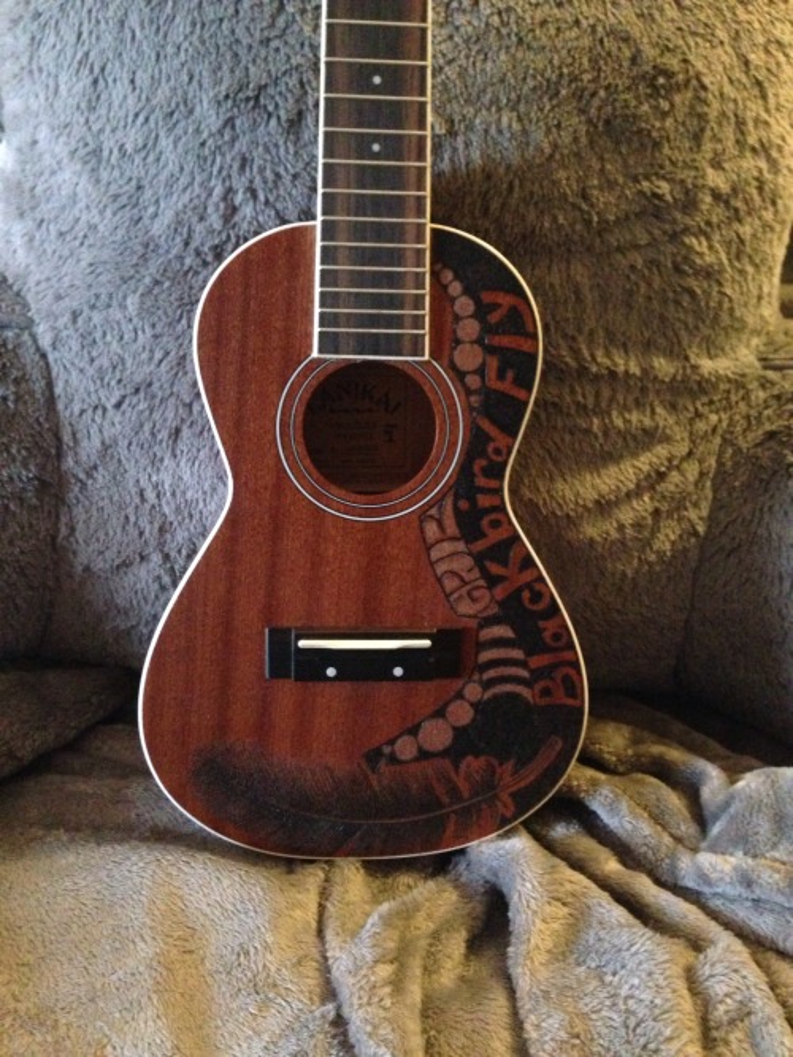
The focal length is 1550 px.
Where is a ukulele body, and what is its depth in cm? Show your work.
Position in the image: (365, 576)
Edges: (360, 856), (432, 228)
Span in pixels = √((432 - 360)² + (856 - 228)²) = 632 px
True span ≈ 26.9 cm
Depth = focal length × true span / span in pixels = 1550 × 26.9 / 632 = 66.0 cm
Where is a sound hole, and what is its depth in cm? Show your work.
Position in the image: (368, 428)
Edges: (367, 360), (371, 495)
Span in pixels = √((371 - 367)² + (495 - 360)²) = 135 px
True span ≈ 6.0 cm
Depth = focal length × true span / span in pixels = 1550 × 6.0 / 135 = 68.9 cm
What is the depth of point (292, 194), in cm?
67.9
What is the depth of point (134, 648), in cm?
74.0
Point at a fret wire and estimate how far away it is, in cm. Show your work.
Position in the image: (367, 330)
Edges: (317, 328), (425, 331)
Span in pixels = √((425 - 317)² + (331 - 328)²) = 108 px
True span ≈ 4.5 cm
Depth = focal length × true span / span in pixels = 1550 × 4.5 / 108 = 64.6 cm
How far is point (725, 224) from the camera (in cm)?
69.9
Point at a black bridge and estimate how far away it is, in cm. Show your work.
Position in the image: (362, 655)
Edges: (265, 655), (462, 655)
Span in pixels = 462 - 265 = 197 px
True span ≈ 8.3 cm
Depth = focal length × true span / span in pixels = 1550 × 8.3 / 197 = 65.3 cm
